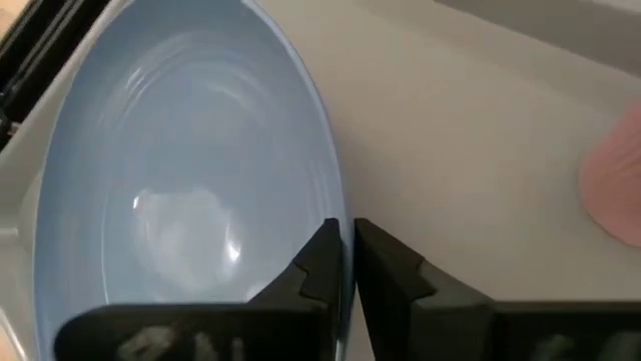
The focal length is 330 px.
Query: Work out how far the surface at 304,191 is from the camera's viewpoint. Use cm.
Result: Close to 13.2 cm.
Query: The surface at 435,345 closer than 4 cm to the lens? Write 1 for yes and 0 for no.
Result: 0
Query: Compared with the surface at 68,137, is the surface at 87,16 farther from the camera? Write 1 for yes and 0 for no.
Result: 1
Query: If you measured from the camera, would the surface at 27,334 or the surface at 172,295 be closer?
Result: The closer one is the surface at 172,295.
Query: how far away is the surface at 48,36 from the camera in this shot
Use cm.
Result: Maybe 28.5 cm.
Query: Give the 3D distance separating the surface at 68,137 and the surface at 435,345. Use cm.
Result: ~21.2 cm
